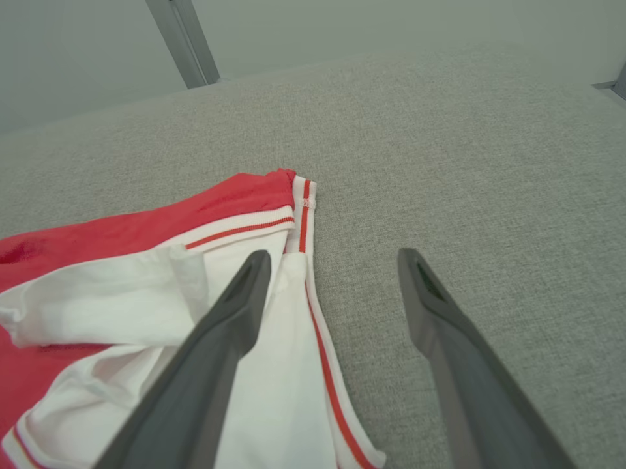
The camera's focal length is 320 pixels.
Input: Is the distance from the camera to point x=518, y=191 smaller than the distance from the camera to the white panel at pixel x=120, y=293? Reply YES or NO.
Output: NO.
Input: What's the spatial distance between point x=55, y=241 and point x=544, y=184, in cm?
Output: 30.5 centimeters.
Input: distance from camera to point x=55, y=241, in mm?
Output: 196 millimeters.
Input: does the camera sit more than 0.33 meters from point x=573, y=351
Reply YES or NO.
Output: NO.
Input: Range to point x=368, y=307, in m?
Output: 0.159 meters.
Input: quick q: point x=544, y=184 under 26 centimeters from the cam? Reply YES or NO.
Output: YES.
